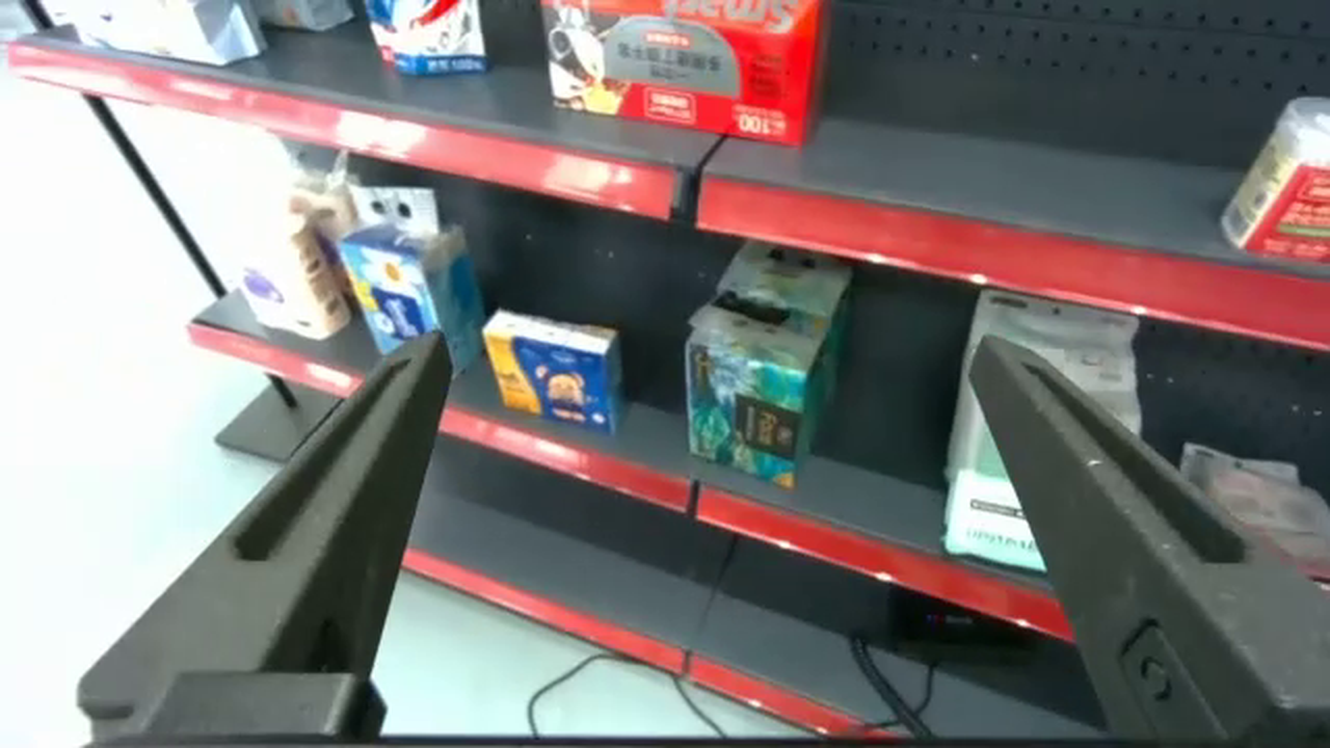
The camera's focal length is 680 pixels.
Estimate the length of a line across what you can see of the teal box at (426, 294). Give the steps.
Physical span ≈ 15.0 cm
Opposite edges: (365, 315), (474, 279)
Span in pixels = √((474 − 365)² + (315 − 279)²) = 115 px
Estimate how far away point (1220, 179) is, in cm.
50.7
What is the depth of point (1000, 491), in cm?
71.6
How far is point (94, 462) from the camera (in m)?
1.34
